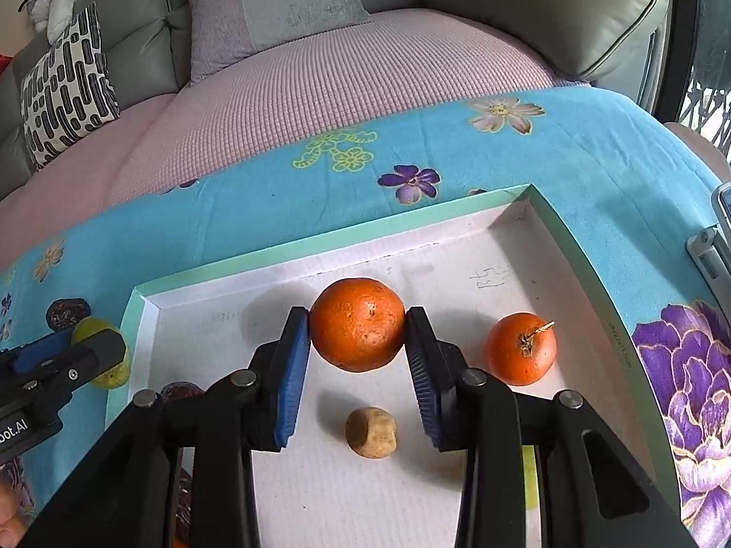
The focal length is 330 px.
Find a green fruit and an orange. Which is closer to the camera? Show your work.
Green fruit: at (114, 377), depth ≈ 13.3 cm
Orange: at (356, 317), depth ≈ 10.8 cm
Comparison: 10.8 < 13.3
Answer: orange
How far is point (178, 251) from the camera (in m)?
0.263
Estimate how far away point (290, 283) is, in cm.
21.3
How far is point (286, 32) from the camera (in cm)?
56.8
